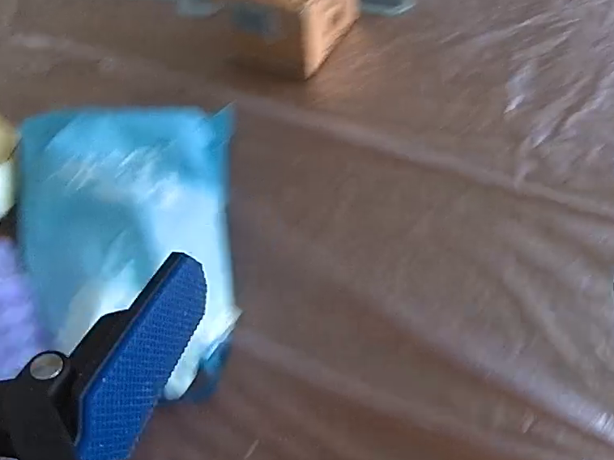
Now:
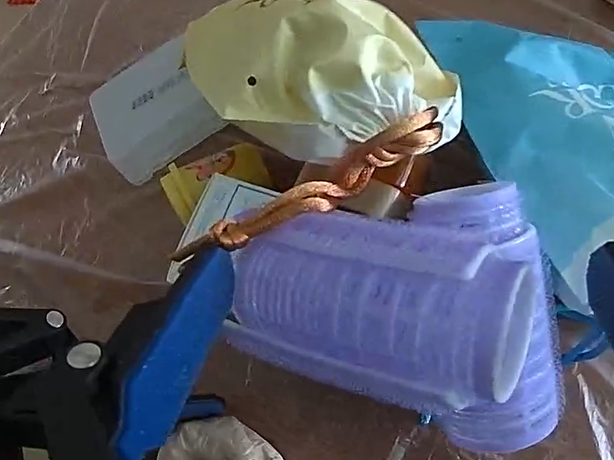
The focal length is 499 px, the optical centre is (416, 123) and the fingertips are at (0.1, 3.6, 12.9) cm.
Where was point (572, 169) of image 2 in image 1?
[68, 241]
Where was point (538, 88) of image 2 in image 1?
[58, 169]
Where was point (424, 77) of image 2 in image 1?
out of view
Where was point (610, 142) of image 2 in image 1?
[100, 210]
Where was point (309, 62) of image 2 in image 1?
out of view
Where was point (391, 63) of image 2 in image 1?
out of view
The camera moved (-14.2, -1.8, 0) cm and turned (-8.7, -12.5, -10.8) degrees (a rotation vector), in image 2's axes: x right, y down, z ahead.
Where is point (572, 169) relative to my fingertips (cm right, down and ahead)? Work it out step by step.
Same point in image 1: (68, 241)
Lens distortion: too large to triangulate
Depth by eye ≈ 16.3 cm
Right of the camera ≈ 5.3 cm
Down from the camera ≈ 1.6 cm
Offset = (right, down, depth) − fingertips = (5.3, 1.6, 16.3) − (0.1, 3.6, 12.9) = (5.2, -2.0, 3.4) cm
Would the fingertips close on that exact spot? no
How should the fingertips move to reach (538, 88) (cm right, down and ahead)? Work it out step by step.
Same point in image 1: (58, 169)
Lens distortion: too large to triangulate
Depth by eye ≈ 17.9 cm
Right of the camera = (x − centre x) × depth ÷ focal length = (538 − 416) × 17.9 ÷ 499 = 4.4 cm
Down from the camera = (y − centre y) × depth ÷ focal length = (88 − 123) × 17.9 ÷ 499 = -1.3 cm
Offset = (right, down, depth) − fingertips = (4.4, -1.3, 17.9) − (0.1, 3.6, 12.9) = (4.3, -4.9, 5.0) cm
Would the fingertips close on that exact spot? no
